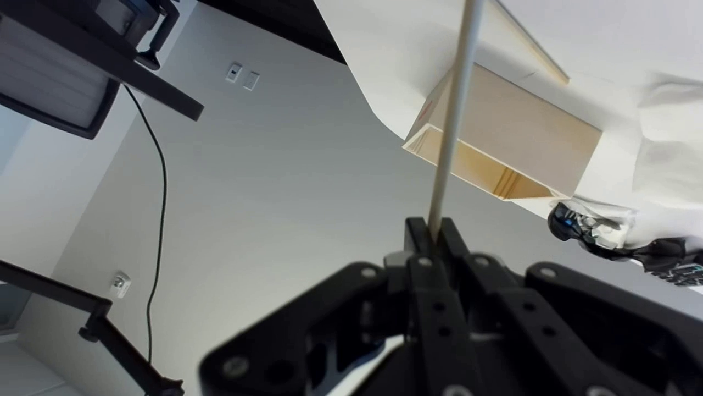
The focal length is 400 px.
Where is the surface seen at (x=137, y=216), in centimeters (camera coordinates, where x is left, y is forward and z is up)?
(161.2, 298.9, -13.5)

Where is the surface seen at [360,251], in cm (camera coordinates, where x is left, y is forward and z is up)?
(-3.6, 269.9, -35.4)

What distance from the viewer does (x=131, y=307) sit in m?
2.91

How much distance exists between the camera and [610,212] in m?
0.51

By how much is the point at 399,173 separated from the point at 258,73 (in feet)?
4.30

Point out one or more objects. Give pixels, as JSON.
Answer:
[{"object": "stick", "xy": [455, 110]}]

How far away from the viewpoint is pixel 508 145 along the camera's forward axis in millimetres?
329

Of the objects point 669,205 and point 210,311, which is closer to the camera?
point 669,205

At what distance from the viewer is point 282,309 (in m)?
0.10

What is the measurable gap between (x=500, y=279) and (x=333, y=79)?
296.8 cm

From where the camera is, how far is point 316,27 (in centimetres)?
284.1

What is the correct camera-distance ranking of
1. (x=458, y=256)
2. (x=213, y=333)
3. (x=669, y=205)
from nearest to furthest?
(x=458, y=256), (x=669, y=205), (x=213, y=333)

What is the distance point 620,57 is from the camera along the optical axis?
24.3 cm

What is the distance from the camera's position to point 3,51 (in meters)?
1.35

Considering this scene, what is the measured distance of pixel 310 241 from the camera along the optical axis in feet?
9.06

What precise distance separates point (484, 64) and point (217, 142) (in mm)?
2894

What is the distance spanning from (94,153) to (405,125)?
3.05 m

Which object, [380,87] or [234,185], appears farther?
[234,185]
